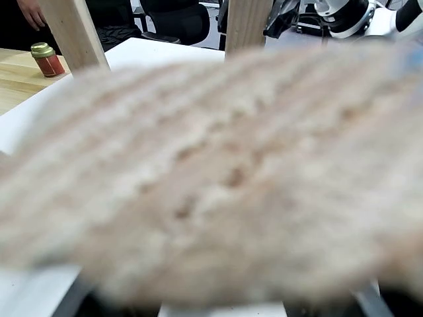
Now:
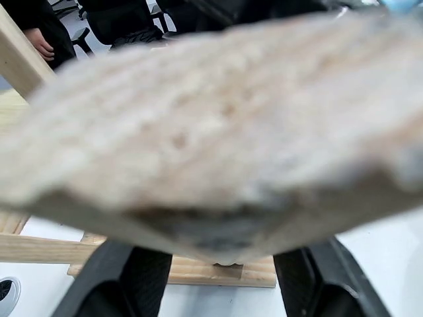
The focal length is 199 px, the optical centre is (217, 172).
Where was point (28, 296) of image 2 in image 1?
out of view
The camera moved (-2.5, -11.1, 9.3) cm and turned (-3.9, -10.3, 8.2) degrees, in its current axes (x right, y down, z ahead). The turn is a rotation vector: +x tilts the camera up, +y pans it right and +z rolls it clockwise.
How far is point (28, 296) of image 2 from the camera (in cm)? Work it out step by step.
In image 1: out of view, so can't triangulate
Depth ~ 23.9 cm
